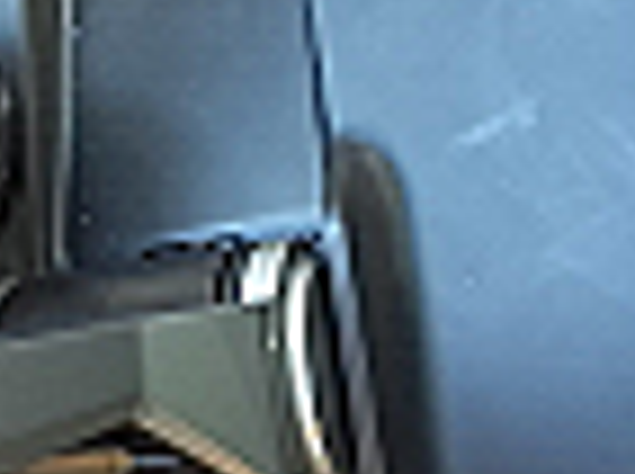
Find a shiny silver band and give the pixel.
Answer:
(290, 362)

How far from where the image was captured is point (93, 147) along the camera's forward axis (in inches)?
20.54

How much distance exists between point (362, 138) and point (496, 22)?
9.2 centimetres

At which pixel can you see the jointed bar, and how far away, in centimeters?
(13, 415), 20.4 centimeters

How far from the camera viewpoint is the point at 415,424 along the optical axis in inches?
15.86

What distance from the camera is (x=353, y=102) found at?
0.436 meters

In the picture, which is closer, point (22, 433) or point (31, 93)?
point (22, 433)

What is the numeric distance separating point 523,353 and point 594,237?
0.216 ft

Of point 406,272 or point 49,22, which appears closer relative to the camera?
point 406,272

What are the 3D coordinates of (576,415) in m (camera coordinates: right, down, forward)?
(0.119, 0.082, 0.394)

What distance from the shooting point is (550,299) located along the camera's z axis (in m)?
0.402

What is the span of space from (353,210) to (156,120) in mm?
164

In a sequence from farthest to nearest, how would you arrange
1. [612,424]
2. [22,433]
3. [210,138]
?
[210,138], [612,424], [22,433]

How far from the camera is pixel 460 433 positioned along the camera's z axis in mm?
400

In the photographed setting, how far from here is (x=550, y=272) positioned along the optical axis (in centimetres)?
40.4

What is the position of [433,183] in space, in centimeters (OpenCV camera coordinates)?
(5.9, -2.8, 41.9)

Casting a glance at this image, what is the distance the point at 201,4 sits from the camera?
52.3 centimetres

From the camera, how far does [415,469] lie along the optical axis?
1.314ft

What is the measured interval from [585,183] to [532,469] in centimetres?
13.9
